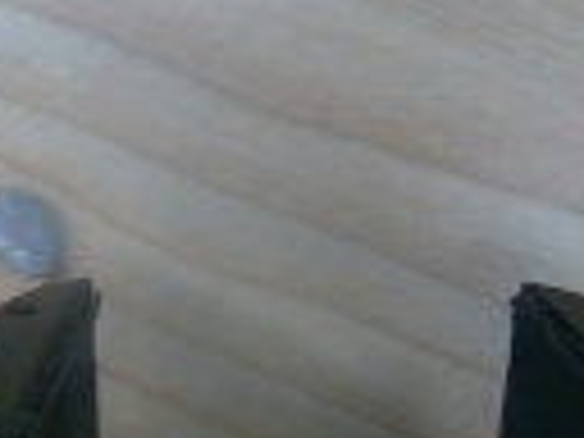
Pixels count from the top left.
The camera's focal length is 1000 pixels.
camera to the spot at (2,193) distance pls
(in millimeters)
123 mm.

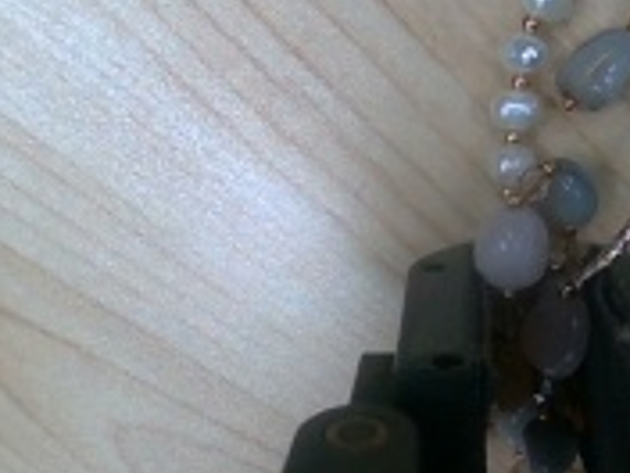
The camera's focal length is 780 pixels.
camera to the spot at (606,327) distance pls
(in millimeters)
77 mm.

